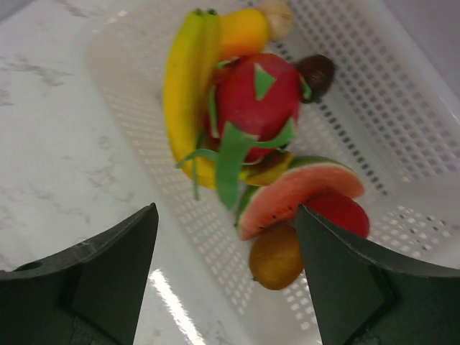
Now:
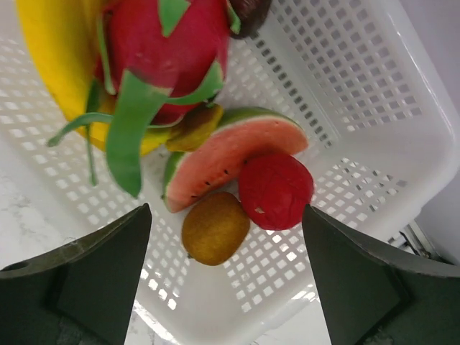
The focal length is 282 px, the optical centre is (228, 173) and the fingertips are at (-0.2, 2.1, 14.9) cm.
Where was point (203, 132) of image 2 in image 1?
[276, 171]
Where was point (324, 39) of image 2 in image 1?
[378, 104]
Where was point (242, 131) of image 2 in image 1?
[307, 174]
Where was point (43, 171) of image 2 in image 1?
[161, 189]
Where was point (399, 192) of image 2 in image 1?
[453, 234]
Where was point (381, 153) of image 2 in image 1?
[435, 201]
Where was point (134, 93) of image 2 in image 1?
[233, 137]
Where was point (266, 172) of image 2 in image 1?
[327, 208]
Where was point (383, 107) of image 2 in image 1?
[434, 160]
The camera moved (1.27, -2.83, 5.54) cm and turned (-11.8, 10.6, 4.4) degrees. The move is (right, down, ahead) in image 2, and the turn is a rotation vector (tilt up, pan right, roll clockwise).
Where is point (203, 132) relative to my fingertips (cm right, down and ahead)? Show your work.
In image 1: (276, 171)
Lens distortion: small
Without the rotation = (276, 171) rotated by (11.8, -10.6, -4.4) degrees = (221, 111)
Shift in y = 111 − 132 = -21 px
Pixels from centre = 111 − 173 = -62 px
Depth = (focal length × move down − pixels from centre × move ahead) ÷ shift = (282 × (-2.83) − (-62) × 5.54) ÷ (-21) = (-798.06 − (-343.48)) ÷ (-21) = -454.58 ÷ (-21) = 21.6 cm
Right of the camera = (x − centre x) × depth ÷ focal length = (203 − 228) × 21.6 ÷ 282 = -1.9 cm
Down from the camera = (y − centre y) × depth ÷ focal length = (132 − 173) × 21.6 ÷ 282 = -3.1 cm
Offset = (right, down, depth) − fingertips = (-1.9, -3.1, 21.6) − (-0.2, 2.1, 14.9) = (-1.7, -5.2, 6.7) cm
Would closing now pinch that exact spot? no
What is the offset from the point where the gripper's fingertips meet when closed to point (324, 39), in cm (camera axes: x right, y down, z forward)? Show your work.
In image 1: (378, 104)
Lens distortion: small
Without the rotation = (378, 104) rotated by (11.8, -10.6, -4.4) degrees = (317, 37)
Shift in x = 317 − 324 = -7 px, too small to triangulate
Estimated depth ≈ 23.9 cm
Right of the camera ≈ 8.2 cm
Down from the camera ≈ -11.5 cm
Offset = (right, down, depth) − fingertips = (8.2, -11.5, 23.9) − (-0.2, 2.1, 14.9) = (8.4, -13.6, 9.0) cm
Would closing now pinch that exact spot? no
